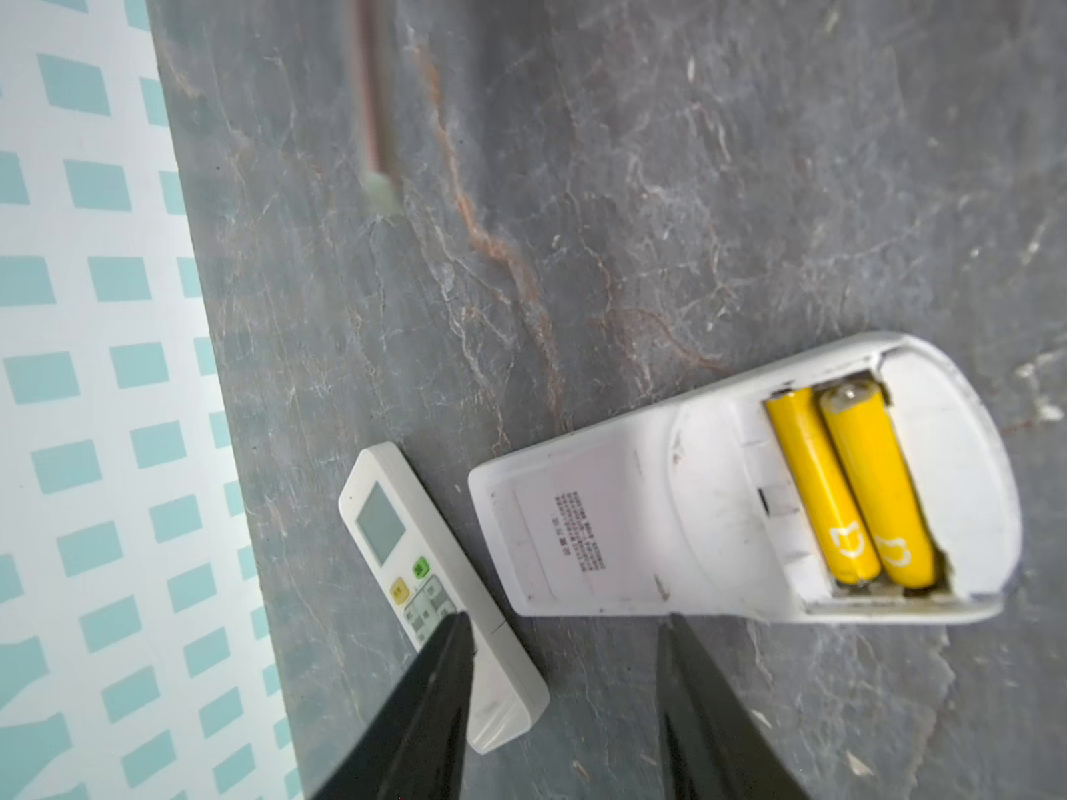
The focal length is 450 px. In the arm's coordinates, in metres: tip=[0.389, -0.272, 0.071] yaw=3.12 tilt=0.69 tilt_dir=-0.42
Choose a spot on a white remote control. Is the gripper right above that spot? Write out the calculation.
White remote control: pixel (638, 527)
Going straight down, the gripper lands at: (648, 547)
Gap right in the picture ≈ -0.004 m
Gap up in the picture ≈ 0.005 m
Picture right, in the arm's axes = (cos(yaw), sin(yaw)) = (cos(3.12), sin(3.12)) = (-1.000, 0.022)
Picture up, in the arm's axes = (-sin(yaw), cos(yaw)) = (-0.022, -1.000)
Move = gap right * picture right + gap up * picture up = -0.004 * (-1.000, 0.022) + 0.005 * (-0.022, -1.000) = (0.004, -0.005) m
Goal = tip + move = (0.389, -0.272) + (0.004, -0.005) = (0.393, -0.277) m
Distance to move = sqrt(0.004^2 + (-0.005)^2) = 0.006 m
Lined up (within 0.02 m)? 0.006 < 0.02, so yes
